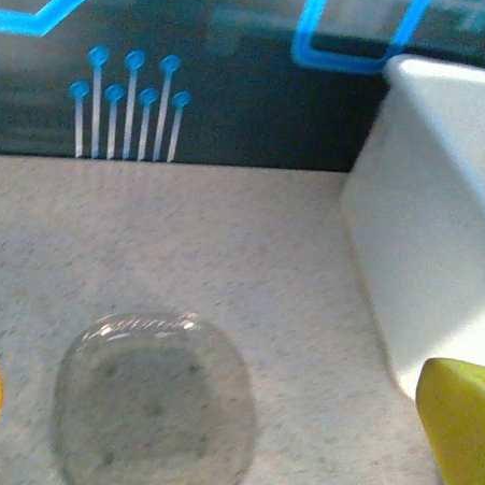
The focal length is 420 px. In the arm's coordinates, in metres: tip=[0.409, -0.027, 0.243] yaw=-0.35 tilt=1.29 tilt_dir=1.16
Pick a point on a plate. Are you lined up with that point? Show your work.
Plate: pixel (153, 404)
Going straight down, the gripper lands: below the picture
Offset right in the picture ≈ 0.009 m
Offset up in the picture ≈ 0.091 m
Picture right, in the arm's axes = (cos(yaw), sin(yaw)) = (cos(-0.35), sin(-0.35)) = (0.939, -0.343)
Picture up, in the arm's axes = (-sin(yaw), cos(yaw)) = (0.343, 0.939)
Move = offset right × picture right + offset up × picture up = 0.009 × (0.939, -0.343) + 0.091 × (0.343, 0.939) = (0.040, 0.082) m
Target = tip + move = (0.409, -0.027) + (0.040, 0.082) = (0.449, 0.055) m
Length of the move = √(0.040² + 0.082²) = 0.091 m
Lined up (within 0.02 m)? 0.091 ≥ 0.02, so no
